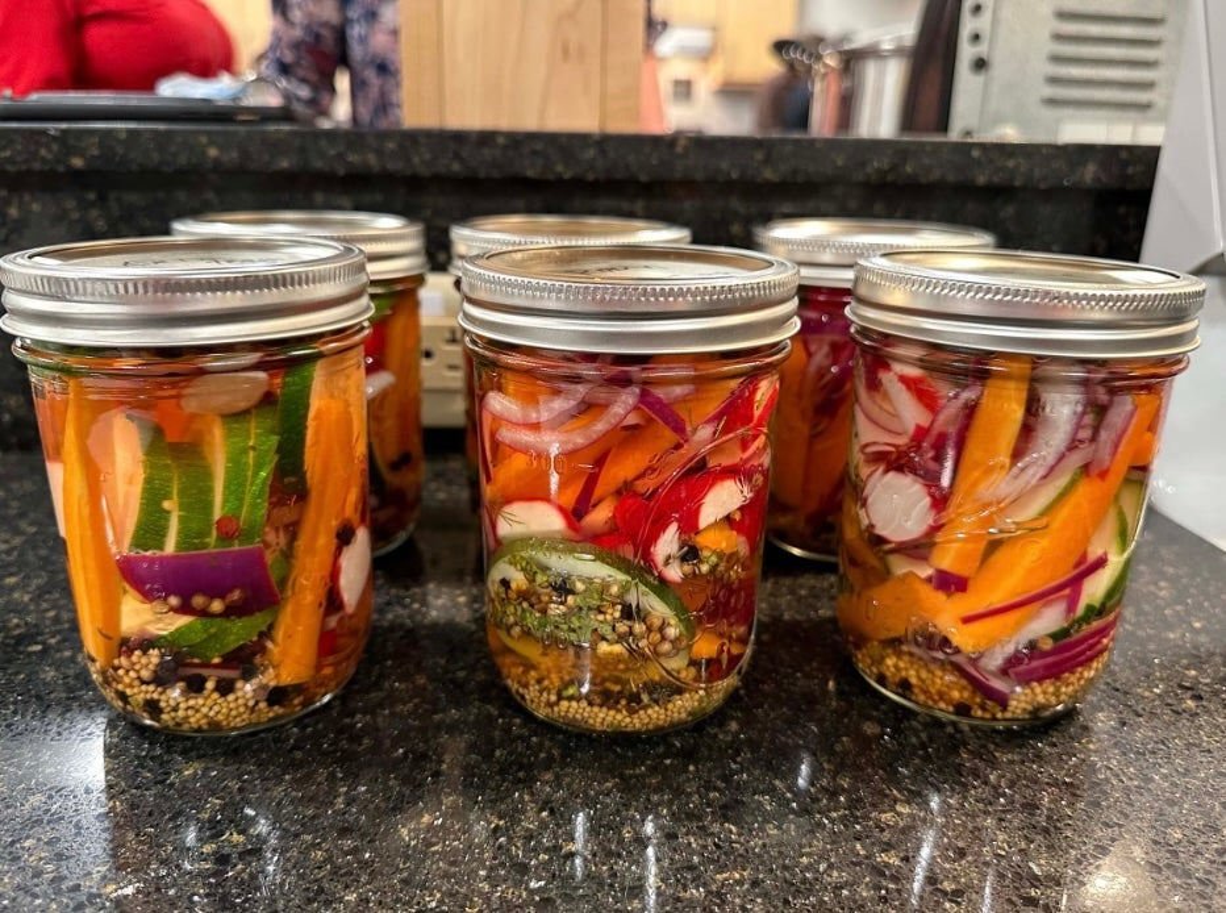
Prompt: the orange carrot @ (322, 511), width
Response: roughly 17 mm

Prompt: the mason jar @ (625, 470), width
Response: roughly 75 mm

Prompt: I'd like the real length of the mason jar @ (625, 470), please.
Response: Looks like 126 mm.

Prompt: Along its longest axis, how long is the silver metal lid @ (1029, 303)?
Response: Approximately 87 mm.

